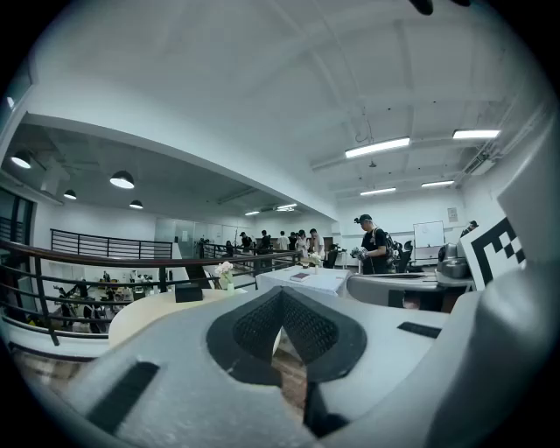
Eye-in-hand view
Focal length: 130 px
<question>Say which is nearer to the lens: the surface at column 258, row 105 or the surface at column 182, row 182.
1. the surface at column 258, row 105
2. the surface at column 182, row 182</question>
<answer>1</answer>
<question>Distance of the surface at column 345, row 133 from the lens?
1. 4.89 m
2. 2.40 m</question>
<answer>2</answer>
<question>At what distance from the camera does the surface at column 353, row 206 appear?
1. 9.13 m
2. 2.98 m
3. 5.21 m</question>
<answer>3</answer>
